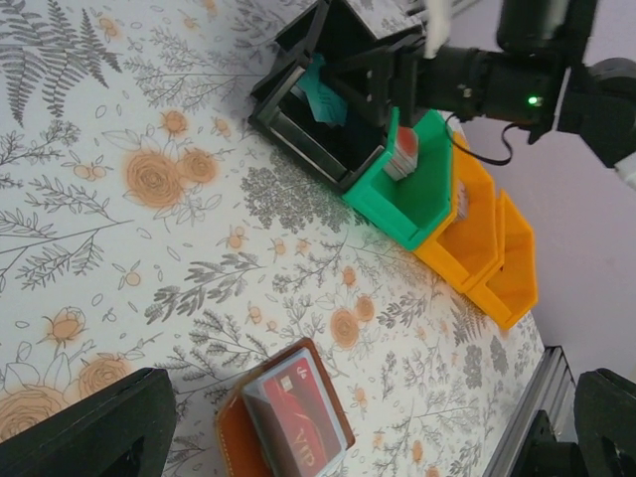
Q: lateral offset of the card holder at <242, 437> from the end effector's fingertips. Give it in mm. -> Left by 84 millimeters
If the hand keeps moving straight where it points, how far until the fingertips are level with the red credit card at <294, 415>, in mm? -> 177 millimeters
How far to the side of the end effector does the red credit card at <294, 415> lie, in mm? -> Left by 62 millimeters
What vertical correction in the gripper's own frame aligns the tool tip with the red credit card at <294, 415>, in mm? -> Down by 201 millimeters
